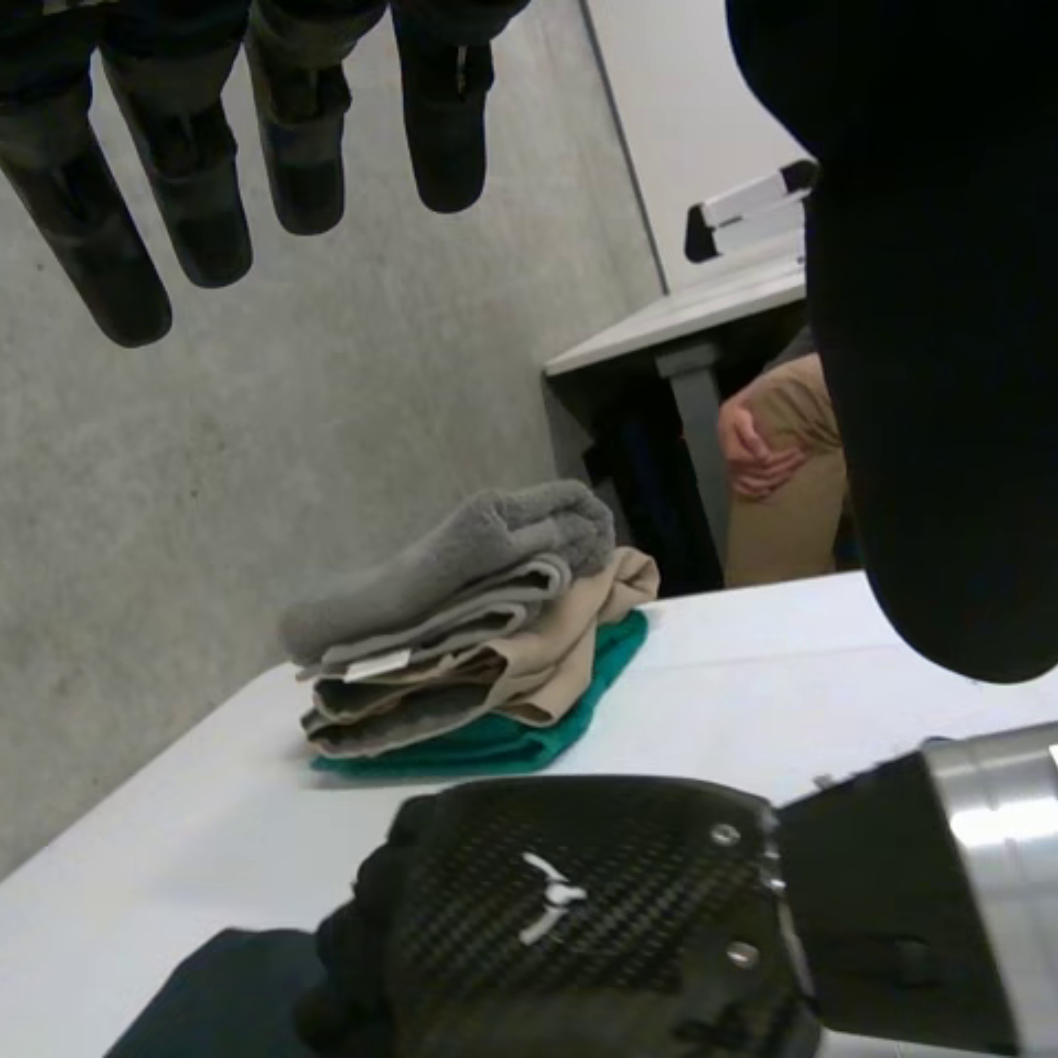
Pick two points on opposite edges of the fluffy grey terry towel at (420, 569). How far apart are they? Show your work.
True span ≈ 24.1 cm
Opposite edges: (286, 613), (607, 509)
Span in pixels = √((607 - 286)² + (613 - 509)²) = 337 px
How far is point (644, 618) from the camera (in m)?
0.696
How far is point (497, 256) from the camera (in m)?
1.693
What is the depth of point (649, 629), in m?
0.696
